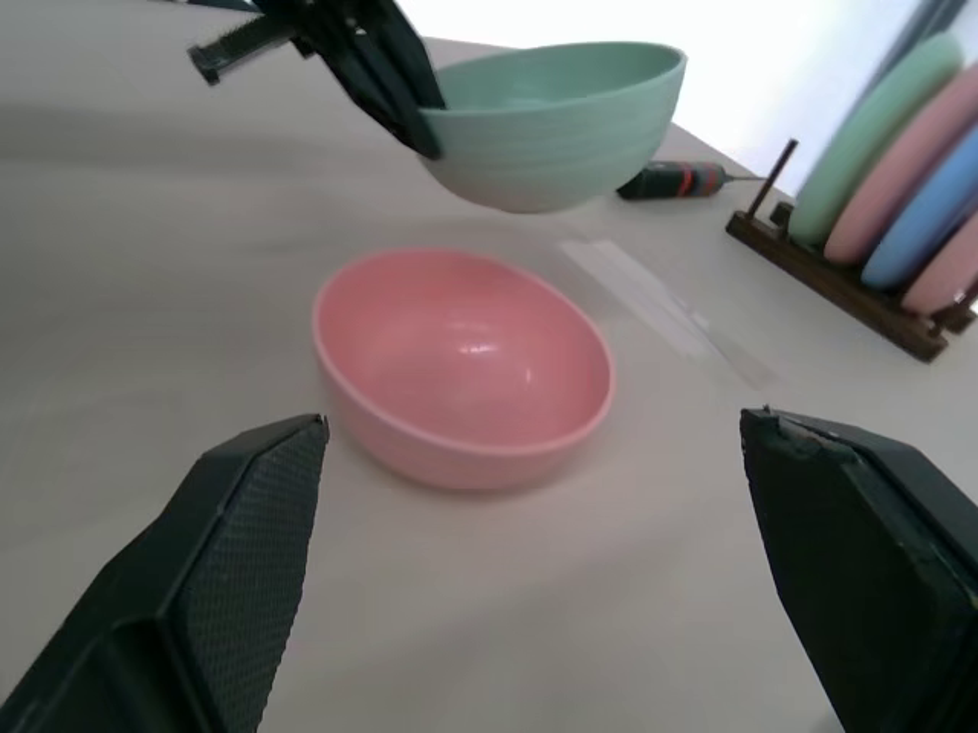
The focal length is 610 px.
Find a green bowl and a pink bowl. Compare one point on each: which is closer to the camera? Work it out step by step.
Green bowl: at (544, 129), depth ≈ 26.6 cm
Pink bowl: at (469, 374), depth ≈ 31.4 cm
Comparison: 26.6 < 31.4
Answer: green bowl
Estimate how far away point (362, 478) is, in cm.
24.8
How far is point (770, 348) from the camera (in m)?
0.44
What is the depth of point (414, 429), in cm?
22.2
